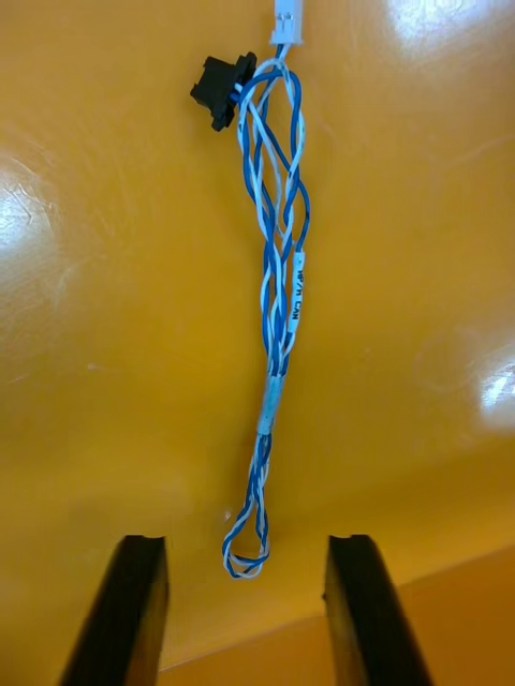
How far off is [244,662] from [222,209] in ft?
0.526

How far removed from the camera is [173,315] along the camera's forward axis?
11.0cm

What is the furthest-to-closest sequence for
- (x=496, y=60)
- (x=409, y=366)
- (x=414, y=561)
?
(x=414, y=561) > (x=409, y=366) > (x=496, y=60)

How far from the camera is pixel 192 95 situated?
8.8 centimetres

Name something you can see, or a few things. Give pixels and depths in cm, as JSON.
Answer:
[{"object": "yellow bin", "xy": [130, 323], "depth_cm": 11.0}]

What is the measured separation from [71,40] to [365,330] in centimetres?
9.5

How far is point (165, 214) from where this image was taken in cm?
10.1

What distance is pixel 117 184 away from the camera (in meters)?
0.098

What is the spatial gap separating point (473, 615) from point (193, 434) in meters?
0.111

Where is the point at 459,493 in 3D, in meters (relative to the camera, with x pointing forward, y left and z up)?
(0.138, -0.069, -0.050)

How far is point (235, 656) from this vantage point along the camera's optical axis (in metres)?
0.158

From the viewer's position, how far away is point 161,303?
0.357 feet

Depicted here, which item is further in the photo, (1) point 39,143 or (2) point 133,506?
(2) point 133,506

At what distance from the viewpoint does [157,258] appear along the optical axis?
10.5 centimetres

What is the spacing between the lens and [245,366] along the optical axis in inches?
4.58

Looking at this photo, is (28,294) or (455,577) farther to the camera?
(455,577)

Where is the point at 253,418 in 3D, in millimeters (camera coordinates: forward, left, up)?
(123, -2, -22)

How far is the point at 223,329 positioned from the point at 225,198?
1.30 inches
